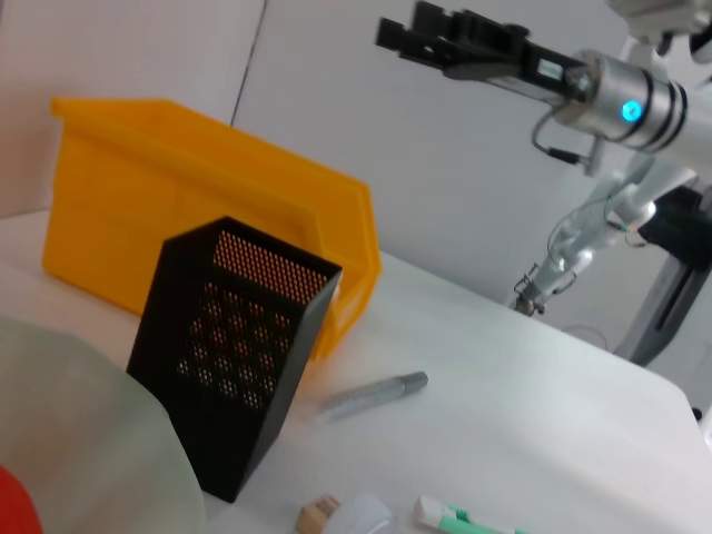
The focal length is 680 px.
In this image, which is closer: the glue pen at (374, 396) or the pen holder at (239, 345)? the pen holder
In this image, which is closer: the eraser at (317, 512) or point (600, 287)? the eraser at (317, 512)
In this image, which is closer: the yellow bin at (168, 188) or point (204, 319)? point (204, 319)
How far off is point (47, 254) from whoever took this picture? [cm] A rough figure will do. ~47 cm
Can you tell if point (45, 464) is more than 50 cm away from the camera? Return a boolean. false
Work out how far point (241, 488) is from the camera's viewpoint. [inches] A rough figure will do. ~13 in
